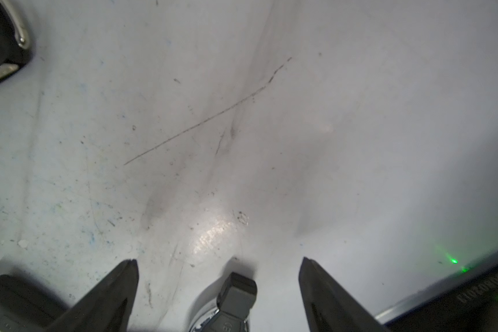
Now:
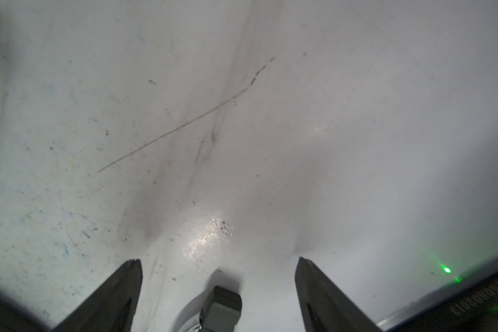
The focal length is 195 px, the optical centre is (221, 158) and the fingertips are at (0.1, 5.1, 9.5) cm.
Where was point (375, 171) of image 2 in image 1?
[383, 164]
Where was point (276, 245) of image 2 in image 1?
[289, 234]
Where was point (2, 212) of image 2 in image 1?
[35, 202]
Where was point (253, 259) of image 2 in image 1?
[268, 248]
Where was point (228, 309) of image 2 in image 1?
[245, 293]
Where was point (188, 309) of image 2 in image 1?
[204, 294]
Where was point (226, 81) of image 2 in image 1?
[246, 79]
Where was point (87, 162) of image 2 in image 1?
[114, 155]
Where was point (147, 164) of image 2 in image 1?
[170, 157]
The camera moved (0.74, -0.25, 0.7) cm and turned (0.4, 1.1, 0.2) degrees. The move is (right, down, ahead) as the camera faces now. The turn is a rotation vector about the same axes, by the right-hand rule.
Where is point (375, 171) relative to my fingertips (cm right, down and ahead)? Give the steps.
Match in image 1: (383, 164)
Lens distortion: small
With the camera's turn undone = (383, 164) rotated by (-0.4, -1.1, -0.2) degrees = (377, 165)
Parallax in y = 165 − 171 = -6 px, too small to triangulate
Estimated depth ≈ 9.0 cm
Right of the camera = (x − centre x) × depth ÷ focal length = (375 − 221) × 9.0 ÷ 195 = 7.1 cm
Down from the camera = (y − centre y) × depth ÷ focal length = (171 − 158) × 9.0 ÷ 195 = 0.6 cm
From the fingertips = (right, down, depth) − fingertips = (7.1, 0.6, 9.0) − (0.1, 5.1, 9.5) = (7.0, -4.5, -0.5) cm
Would closing now pinch that exact spot? no
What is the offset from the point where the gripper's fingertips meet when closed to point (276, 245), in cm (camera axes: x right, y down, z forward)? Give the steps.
Match in image 1: (289, 234)
Lens distortion: small
With the camera's turn undone = (289, 234) rotated by (-0.4, -1.1, -0.2) degrees = (285, 235)
Parallax in y = 235 − 245 = -10 px
Pixels from centre = 235 − 158 = 77 px
Depth = (focal length × move down − pixels from centre × move ahead) ÷ parallax = (195 × (-0.25) − 77 × 0.7) ÷ (-10) = (-48.75 − 53.9) ÷ (-10) = -102.65 ÷ (-10) = 10.3 cm
Right of the camera ≈ 2.9 cm
Down from the camera ≈ 4.3 cm
From the fingertips = (right, down, depth) − fingertips = (2.9, 4.3, 10.3) − (0.1, 5.1, 9.5) = (2.8, -0.8, 0.8) cm
Would closing now pinch that exact spot? maybe
